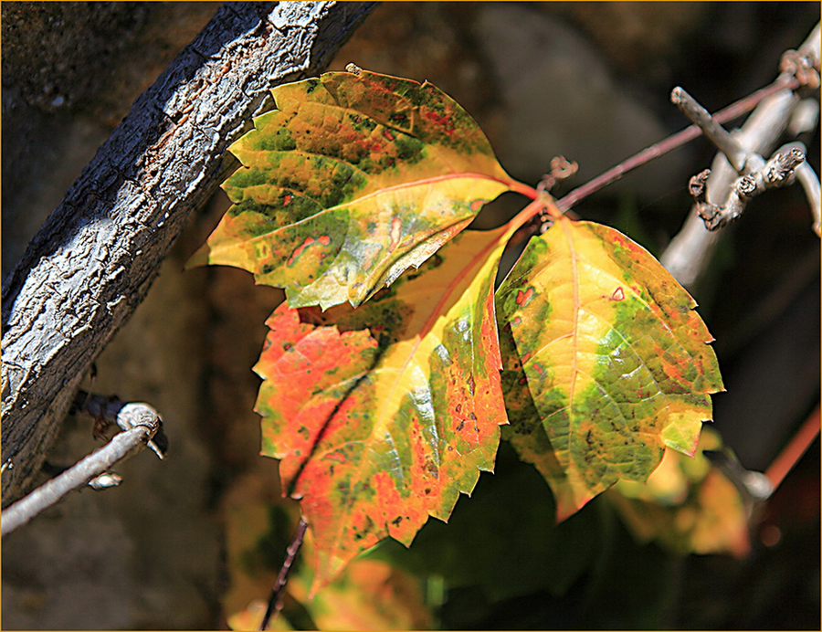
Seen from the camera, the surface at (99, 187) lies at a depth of 5 inches.
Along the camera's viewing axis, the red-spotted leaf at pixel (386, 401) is 5 inches out.
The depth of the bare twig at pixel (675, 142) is 6 inches.
